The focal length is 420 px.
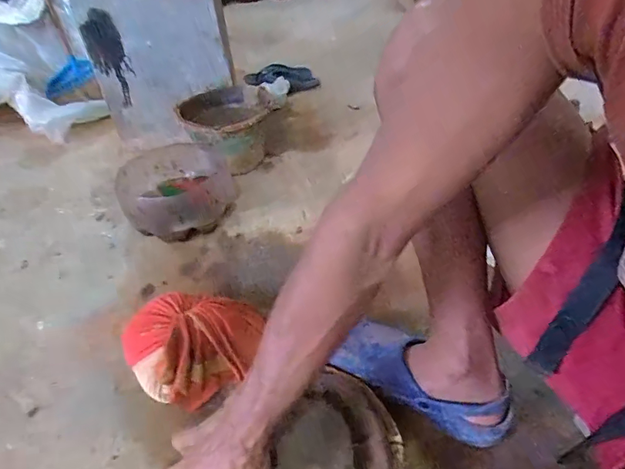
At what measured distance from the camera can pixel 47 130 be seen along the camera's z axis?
49.56 inches

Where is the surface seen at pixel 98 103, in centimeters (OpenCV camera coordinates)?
(-69.1, -42.1, 130.3)

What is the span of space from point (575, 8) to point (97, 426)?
0.686 metres

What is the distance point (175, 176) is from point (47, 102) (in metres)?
0.701

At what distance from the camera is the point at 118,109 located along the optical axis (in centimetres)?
119.7

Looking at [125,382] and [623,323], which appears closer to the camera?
[623,323]

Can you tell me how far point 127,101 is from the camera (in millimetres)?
1183

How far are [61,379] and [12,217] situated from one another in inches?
25.42

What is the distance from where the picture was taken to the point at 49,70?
142.6 cm

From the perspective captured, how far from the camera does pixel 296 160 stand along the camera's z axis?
3.603 feet

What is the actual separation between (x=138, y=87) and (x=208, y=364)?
91.7 cm

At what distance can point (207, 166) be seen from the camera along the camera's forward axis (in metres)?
1.056

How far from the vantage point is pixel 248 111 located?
1200 mm

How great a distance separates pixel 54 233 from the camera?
3.002 feet

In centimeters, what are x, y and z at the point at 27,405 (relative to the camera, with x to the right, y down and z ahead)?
(-43.0, 25.8, 60.3)

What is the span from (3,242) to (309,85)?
1.056 meters

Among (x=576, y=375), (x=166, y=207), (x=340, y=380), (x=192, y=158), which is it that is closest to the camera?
(x=576, y=375)

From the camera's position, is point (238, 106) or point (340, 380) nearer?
point (340, 380)

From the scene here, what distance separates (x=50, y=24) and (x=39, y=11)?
120mm

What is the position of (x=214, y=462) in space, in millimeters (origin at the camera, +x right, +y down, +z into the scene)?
(-101, 232, 420)

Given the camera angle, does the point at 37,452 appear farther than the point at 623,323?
Yes

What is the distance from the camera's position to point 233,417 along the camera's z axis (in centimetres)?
43.0

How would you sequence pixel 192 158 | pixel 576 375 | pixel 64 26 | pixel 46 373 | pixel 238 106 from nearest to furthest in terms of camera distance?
pixel 576 375 < pixel 46 373 < pixel 192 158 < pixel 238 106 < pixel 64 26
